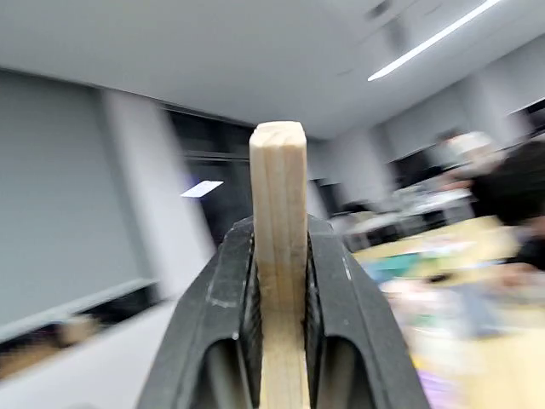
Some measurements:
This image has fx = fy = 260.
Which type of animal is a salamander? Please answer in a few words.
An amphibian
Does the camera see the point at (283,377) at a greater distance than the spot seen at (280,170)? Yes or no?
Yes.
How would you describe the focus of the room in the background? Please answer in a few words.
Blurred and out of focus
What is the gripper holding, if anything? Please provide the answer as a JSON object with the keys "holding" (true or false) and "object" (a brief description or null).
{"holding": true, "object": "light-coloured wooden bar"}
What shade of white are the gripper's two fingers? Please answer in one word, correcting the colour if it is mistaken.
Black
